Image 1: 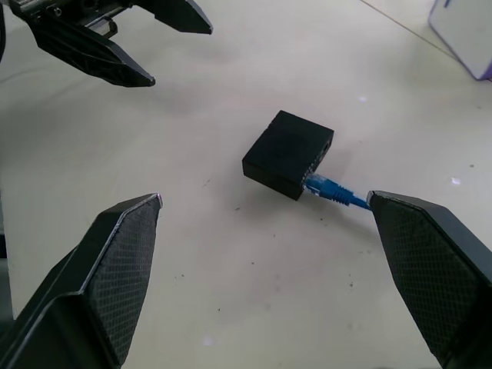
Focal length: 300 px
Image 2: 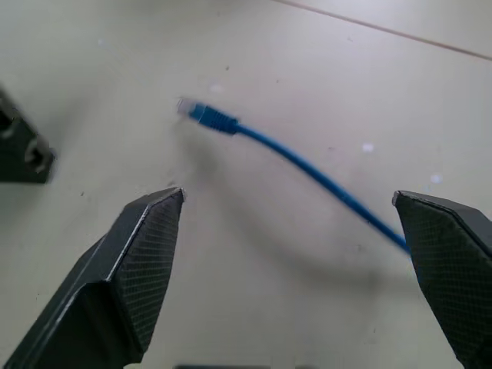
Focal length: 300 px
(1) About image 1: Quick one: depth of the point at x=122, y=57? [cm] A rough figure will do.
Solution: That's 19cm.
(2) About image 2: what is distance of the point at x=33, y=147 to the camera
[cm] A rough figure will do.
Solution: That's 15cm.
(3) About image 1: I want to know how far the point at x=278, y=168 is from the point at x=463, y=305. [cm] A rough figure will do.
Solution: I'd say 14cm.
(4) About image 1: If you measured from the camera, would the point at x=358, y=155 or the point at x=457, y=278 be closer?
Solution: The nearer one is the point at x=457, y=278.
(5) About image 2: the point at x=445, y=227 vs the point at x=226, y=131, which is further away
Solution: The point at x=226, y=131 is the more distant one.
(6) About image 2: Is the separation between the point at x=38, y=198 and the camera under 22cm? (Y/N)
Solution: Y
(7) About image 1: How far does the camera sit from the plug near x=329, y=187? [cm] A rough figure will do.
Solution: It's 19cm away.
